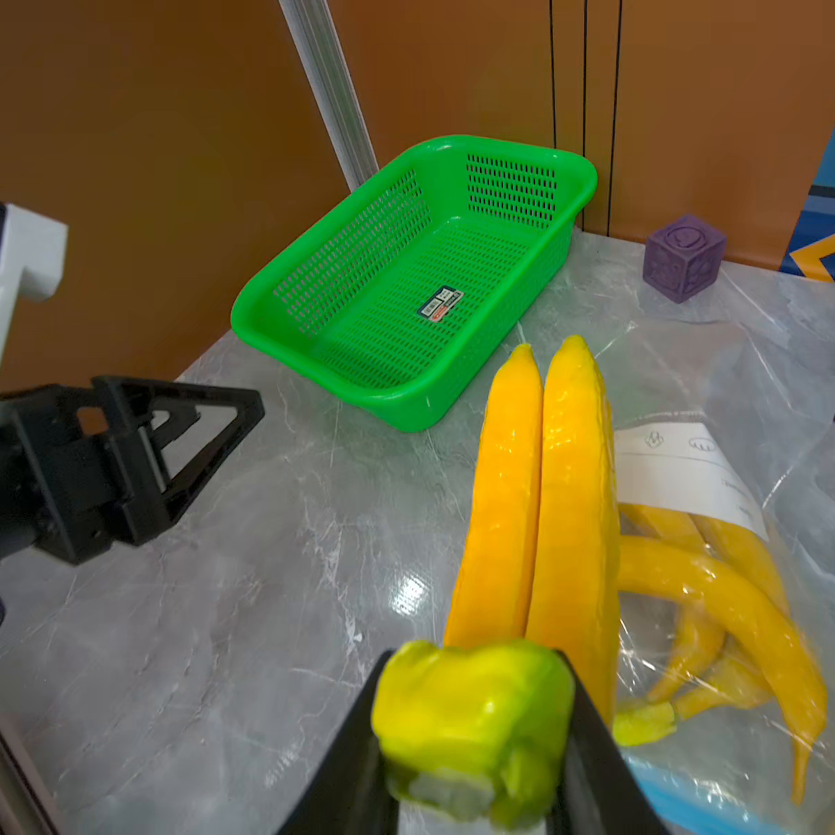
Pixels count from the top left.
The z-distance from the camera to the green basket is 59.0 centimetres.
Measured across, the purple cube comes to 8.3 centimetres.
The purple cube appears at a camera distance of 47.5 centimetres.
